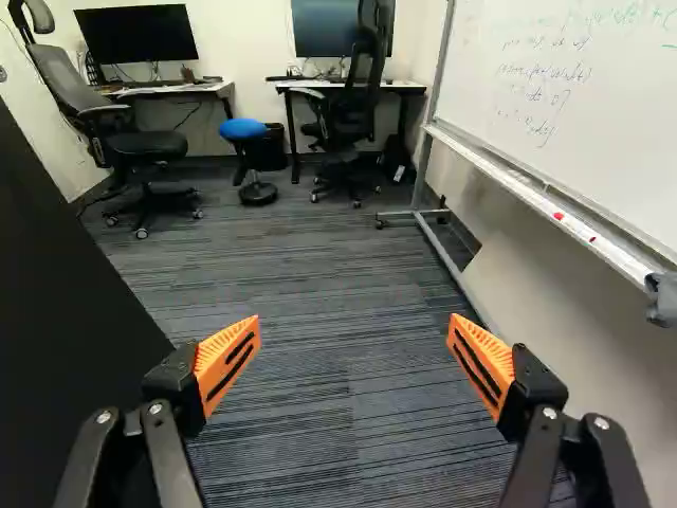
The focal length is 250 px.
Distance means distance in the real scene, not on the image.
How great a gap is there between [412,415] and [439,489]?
0.701ft

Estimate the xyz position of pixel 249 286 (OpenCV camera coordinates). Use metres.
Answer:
(-0.541, 0.116, 1.379)

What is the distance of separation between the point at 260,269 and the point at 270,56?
80.11 inches

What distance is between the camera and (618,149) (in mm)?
553

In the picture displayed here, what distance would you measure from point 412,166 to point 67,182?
2.87m

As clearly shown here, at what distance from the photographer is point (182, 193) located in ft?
6.74

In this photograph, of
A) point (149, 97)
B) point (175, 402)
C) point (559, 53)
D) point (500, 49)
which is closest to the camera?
point (175, 402)

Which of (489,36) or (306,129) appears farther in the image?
(306,129)

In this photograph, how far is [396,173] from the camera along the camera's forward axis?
2370 mm

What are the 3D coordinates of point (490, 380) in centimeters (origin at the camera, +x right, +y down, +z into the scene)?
(7.3, 5.9, 12.8)

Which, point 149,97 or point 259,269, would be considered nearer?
point 259,269

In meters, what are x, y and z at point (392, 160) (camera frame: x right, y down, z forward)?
(0.448, -1.039, 2.493)

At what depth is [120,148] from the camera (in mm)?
1467

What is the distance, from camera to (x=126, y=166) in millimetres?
1534

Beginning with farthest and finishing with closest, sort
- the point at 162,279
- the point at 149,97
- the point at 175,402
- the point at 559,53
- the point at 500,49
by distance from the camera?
the point at 149,97 > the point at 162,279 > the point at 500,49 > the point at 559,53 > the point at 175,402

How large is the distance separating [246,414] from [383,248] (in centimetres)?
115.8

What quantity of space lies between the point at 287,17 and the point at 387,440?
3.00m

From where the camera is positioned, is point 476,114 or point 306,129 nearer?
point 476,114

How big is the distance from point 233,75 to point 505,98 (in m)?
2.41

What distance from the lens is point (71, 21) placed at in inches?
72.33

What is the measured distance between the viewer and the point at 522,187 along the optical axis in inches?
31.48

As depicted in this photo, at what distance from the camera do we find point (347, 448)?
2.713 ft

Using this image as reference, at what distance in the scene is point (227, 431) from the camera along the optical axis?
857mm
